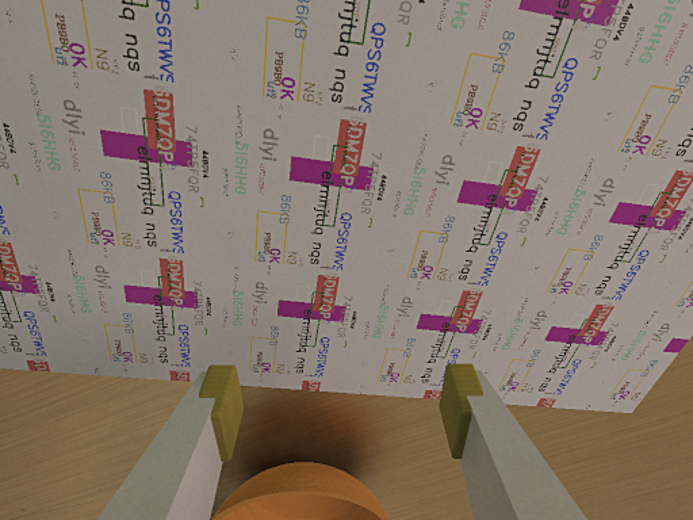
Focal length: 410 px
camera-nearest of the bowl seen at (302, 507) and the spot at (236, 37) ... spot at (236, 37)
the spot at (320, 429) depth value (m) ... 0.202
distance camera to the spot at (395, 286) (m) ... 0.158
lens-to-spot at (344, 385) distance (m) ... 0.185
the spot at (320, 429)–the bowl seen at (302, 507) distance (m) ... 0.064
the spot at (397, 168) depth (from camera) (m) ... 0.133
the spot at (372, 517) distance to camera (m) ... 0.217
the spot at (605, 429) z distance from camera (m) ... 0.212
